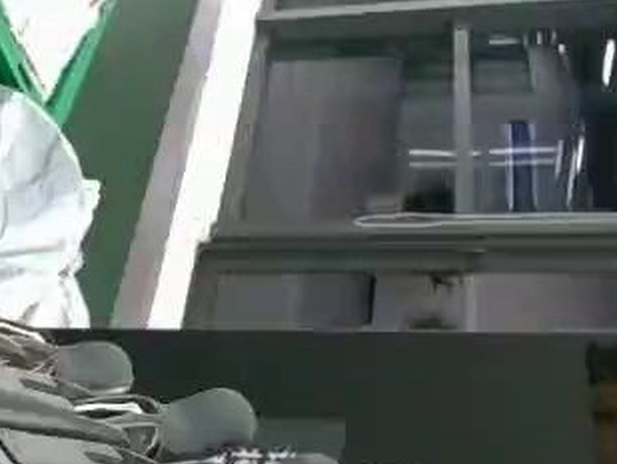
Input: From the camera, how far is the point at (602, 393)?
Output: Maybe 14.4in.
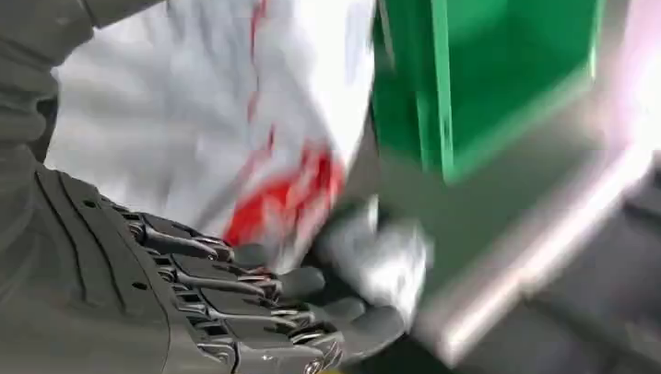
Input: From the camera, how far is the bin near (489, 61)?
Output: Maybe 20.6in.
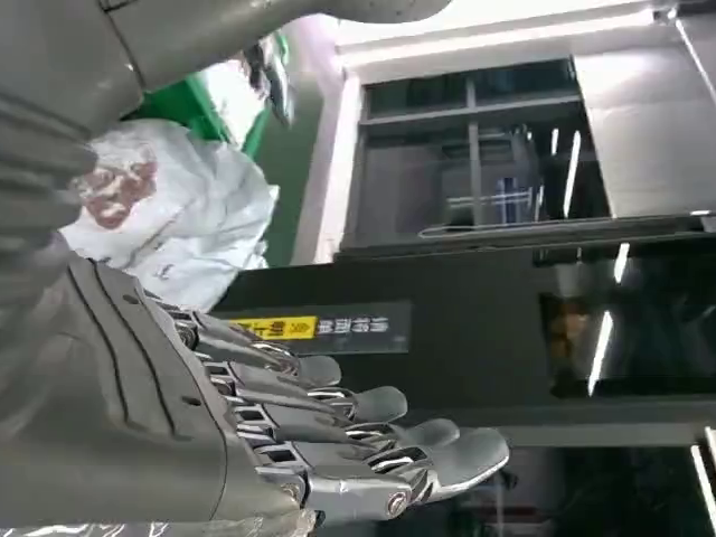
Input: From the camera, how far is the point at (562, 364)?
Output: Maybe 13.0in.
